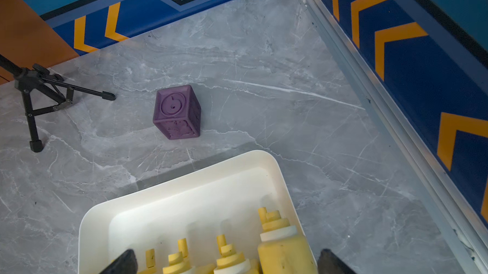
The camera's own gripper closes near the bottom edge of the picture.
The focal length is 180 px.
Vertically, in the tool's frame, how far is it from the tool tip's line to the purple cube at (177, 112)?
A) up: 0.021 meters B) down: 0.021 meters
A) up: 0.021 meters

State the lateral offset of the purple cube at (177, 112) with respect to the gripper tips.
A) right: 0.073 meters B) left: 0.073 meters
B) left: 0.073 meters

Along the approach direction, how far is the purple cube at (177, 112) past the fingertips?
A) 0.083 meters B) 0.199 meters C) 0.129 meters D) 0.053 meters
B) 0.199 meters

